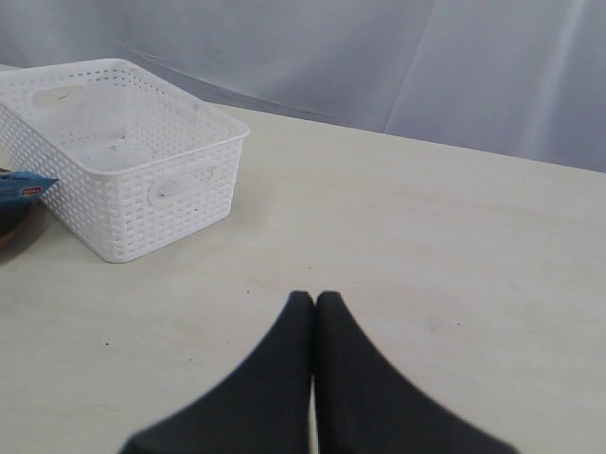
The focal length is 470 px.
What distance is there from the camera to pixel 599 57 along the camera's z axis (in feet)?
2.882

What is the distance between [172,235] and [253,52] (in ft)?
2.222

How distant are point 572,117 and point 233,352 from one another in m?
0.904

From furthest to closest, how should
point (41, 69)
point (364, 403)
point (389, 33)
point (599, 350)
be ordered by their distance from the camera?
1. point (389, 33)
2. point (41, 69)
3. point (599, 350)
4. point (364, 403)

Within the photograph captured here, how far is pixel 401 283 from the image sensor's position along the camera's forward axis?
41.0 cm

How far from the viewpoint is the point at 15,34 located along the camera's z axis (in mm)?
922

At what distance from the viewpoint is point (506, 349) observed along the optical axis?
0.364 m

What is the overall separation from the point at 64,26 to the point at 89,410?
2.975 feet

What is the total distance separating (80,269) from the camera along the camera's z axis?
36.2 cm

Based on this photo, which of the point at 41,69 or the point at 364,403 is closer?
the point at 364,403

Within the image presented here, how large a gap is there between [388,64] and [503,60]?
217mm

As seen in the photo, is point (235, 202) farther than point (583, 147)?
No

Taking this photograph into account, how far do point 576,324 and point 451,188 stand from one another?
21.6 cm

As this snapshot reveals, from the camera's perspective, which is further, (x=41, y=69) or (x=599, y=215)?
(x=599, y=215)

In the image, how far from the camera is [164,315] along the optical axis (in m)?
0.338

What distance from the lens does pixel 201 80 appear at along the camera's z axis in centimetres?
103.6

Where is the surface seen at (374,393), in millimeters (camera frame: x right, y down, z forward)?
(11, 28, 71)

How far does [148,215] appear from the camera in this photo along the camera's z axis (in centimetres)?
37.6

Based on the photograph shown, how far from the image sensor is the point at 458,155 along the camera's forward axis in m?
0.651

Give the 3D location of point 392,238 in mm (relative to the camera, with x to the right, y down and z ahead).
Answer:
(90, 29, 463)

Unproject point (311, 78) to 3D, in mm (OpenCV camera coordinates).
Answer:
(19, -281, 999)

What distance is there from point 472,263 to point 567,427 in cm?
16.4

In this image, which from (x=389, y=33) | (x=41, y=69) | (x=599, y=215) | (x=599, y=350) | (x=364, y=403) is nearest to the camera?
(x=364, y=403)
